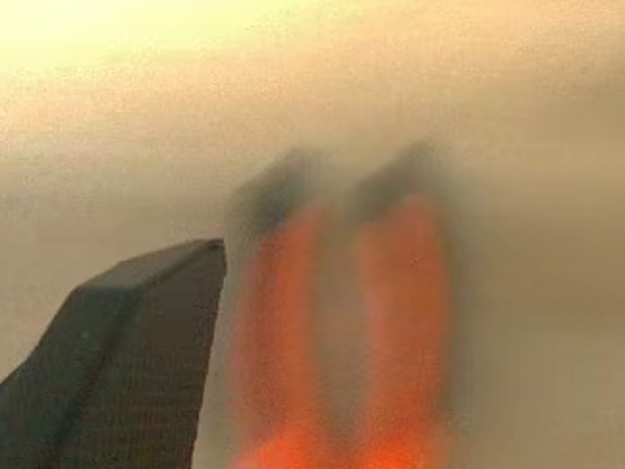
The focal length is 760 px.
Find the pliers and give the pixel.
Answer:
(404, 346)

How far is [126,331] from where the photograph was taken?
0.243 feet

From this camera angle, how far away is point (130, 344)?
0.074 m

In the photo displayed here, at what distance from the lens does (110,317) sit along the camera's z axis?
7.5cm

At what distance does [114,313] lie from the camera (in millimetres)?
76
